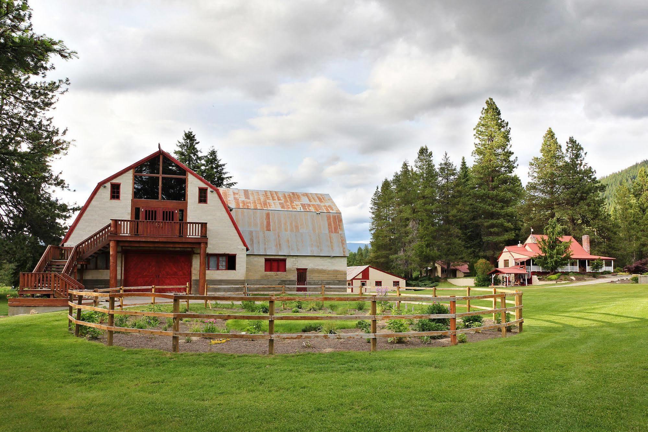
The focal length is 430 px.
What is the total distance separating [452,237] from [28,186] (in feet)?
166

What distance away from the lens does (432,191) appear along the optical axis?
6100 centimetres

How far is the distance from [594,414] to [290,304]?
1705 cm

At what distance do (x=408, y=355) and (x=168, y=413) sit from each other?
5.18m

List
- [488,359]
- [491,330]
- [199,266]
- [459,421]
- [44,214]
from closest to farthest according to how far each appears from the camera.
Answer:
[459,421] → [488,359] → [491,330] → [199,266] → [44,214]

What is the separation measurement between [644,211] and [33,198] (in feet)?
275

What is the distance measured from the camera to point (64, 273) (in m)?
22.5

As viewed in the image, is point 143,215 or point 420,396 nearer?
point 420,396

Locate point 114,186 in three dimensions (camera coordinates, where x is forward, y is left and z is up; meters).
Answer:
(27.88, 13.63, 1.96)

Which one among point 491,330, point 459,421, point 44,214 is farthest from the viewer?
point 44,214

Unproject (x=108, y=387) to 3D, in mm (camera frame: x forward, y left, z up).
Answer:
(7125, 3598, -2850)

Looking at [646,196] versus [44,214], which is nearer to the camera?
[44,214]

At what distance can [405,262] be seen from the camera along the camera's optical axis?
2395 inches

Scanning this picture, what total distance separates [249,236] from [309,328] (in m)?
21.5

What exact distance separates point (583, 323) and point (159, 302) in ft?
60.8

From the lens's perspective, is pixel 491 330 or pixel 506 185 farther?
pixel 506 185

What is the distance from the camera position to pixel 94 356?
8.98 metres

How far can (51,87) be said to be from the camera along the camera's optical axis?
109 ft

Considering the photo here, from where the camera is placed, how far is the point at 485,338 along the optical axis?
39.8 ft

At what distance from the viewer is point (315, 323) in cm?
1473

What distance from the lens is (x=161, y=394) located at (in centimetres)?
674

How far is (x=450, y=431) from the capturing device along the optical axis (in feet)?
17.9

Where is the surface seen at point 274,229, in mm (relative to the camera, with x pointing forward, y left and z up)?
(35844, 4186, -1101)
